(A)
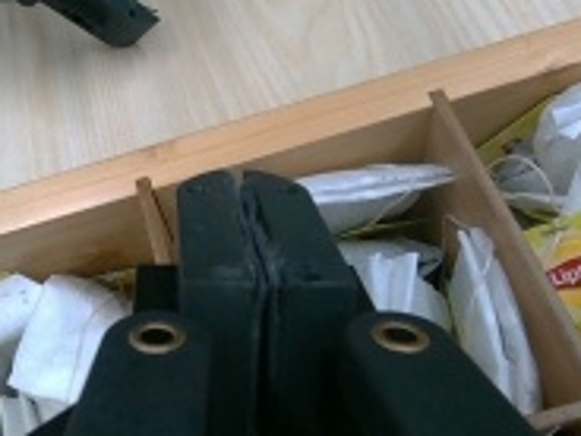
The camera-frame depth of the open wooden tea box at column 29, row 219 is 15.1 centimetres.
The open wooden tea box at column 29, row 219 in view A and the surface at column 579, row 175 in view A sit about 12.1 centimetres from each other.
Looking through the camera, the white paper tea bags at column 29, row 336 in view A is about 15.3 centimetres away.
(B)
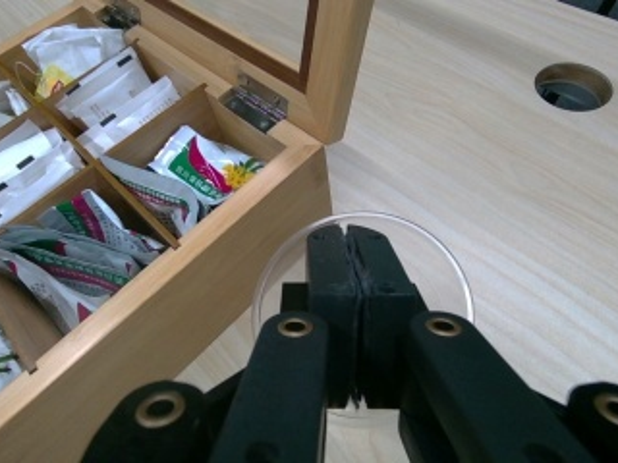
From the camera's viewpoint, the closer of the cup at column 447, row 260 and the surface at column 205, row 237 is the surface at column 205, row 237.
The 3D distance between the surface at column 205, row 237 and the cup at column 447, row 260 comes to 13.7 centimetres.
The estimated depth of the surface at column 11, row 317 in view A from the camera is 16.1 centimetres.
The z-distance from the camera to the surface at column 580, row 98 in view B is 31.1 centimetres.
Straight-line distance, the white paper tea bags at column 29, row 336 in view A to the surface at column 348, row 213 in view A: 7.9 centimetres.
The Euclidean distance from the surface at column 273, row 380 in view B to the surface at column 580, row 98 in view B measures 34.6 centimetres.
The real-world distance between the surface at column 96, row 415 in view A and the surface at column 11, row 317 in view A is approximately 11.3 centimetres.
